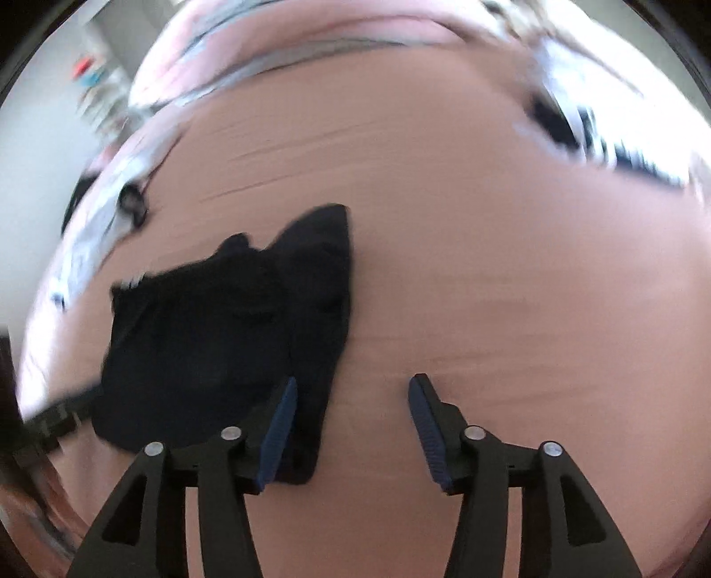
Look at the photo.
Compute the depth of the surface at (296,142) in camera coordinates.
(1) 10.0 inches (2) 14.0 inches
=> (1) 10.0 inches
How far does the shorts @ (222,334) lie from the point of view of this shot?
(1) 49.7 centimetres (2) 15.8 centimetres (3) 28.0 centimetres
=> (2) 15.8 centimetres
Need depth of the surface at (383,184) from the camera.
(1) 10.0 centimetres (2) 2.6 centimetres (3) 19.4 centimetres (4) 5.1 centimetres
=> (3) 19.4 centimetres
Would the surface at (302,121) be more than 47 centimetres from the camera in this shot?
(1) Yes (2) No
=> (2) No
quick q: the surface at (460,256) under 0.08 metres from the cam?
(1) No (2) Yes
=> (1) No
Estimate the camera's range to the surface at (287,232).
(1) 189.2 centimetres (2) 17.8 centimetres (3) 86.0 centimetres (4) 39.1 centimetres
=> (2) 17.8 centimetres
